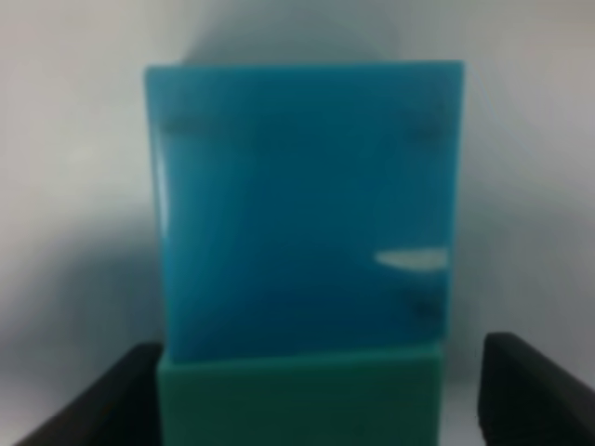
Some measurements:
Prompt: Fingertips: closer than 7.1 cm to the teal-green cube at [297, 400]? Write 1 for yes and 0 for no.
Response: 1

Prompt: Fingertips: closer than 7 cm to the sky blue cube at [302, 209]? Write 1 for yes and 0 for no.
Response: 1

